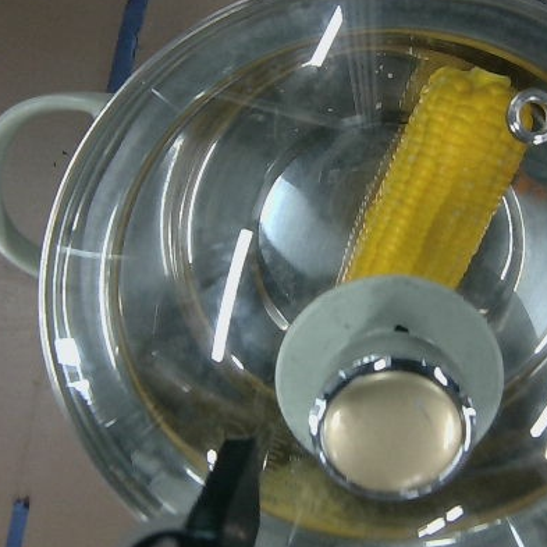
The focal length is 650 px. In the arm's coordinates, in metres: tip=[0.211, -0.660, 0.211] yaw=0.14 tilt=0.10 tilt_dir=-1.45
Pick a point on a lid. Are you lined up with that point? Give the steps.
Lid: at (219, 184)
Where the gripper would land: (411, 437)
Gap right in the image ≈ -0.078 m
Gap up in the image ≈ 0.049 m
Image right, in the arm's axes = (cos(yaw), sin(yaw)) = (cos(0.14), sin(0.14)) = (0.990, 0.140)
Image up, in the arm's axes = (-sin(yaw), cos(yaw)) = (-0.140, 0.990)
Move = gap right × image right + gap up × image up = -0.078 × (0.990, 0.140) + 0.049 × (-0.140, 0.990) = (-0.084, 0.038) m
Target = tip + move = (0.211, -0.660) + (-0.084, 0.038) = (0.127, -0.622) m
Length of the move = √((-0.084)² + 0.038²) = 0.092 m
Lined up (within 0.02 m)? 0.092 ≥ 0.02, so no
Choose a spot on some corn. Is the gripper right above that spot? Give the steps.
Corn: at (457, 157)
Where the gripper would land: (411, 437)
Gap right in the image ≈ 0.024 m
Gap up in the image ≈ 0.063 m
Image right, in the arm's axes = (cos(yaw), sin(yaw)) = (cos(0.14), sin(0.14)) = (0.990, 0.140)
Image up, in the arm's axes = (-sin(yaw), cos(yaw)) = (-0.140, 0.990)
Move = gap right × image right + gap up × image up = 0.024 × (0.990, 0.140) + 0.063 × (-0.140, 0.990) = (0.015, 0.066) m
Target = tip + move = (0.211, -0.660) + (0.015, 0.066) = (0.226, -0.594) m
Length of the move = √(0.015² + 0.066²) = 0.068 m
Lined up (within 0.02 m)? 0.068 ≥ 0.02, so no
